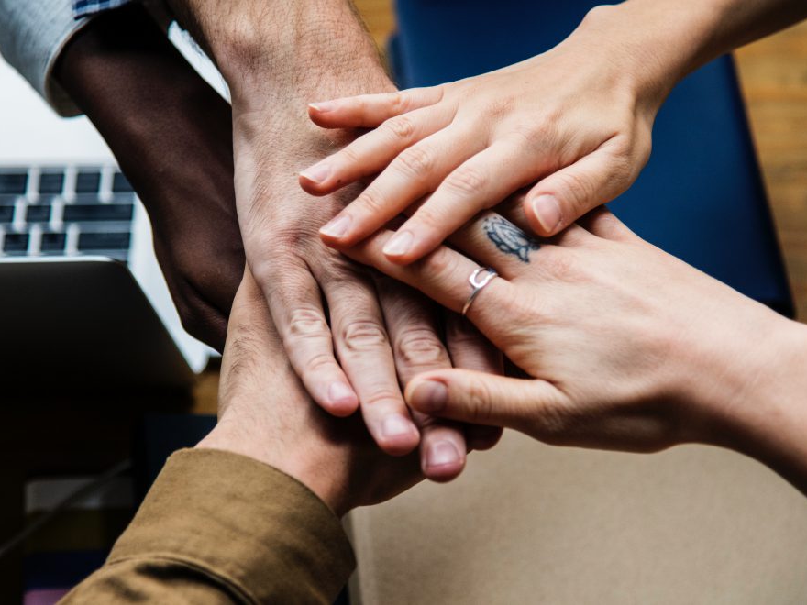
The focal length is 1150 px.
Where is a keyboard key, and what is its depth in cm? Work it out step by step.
Location: (97, 213)
Edges: (62, 214), (132, 212)
Size in pixels = √((132 - 62)² + (214 - 212)²) = 70 px
True size ≈ 2.9 cm
Depth = focal length × true size / size in pixels = 1150 × 2.9 / 70 = 47.6 cm
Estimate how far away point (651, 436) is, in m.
0.318
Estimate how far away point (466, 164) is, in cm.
34.0
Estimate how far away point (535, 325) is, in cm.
32.5
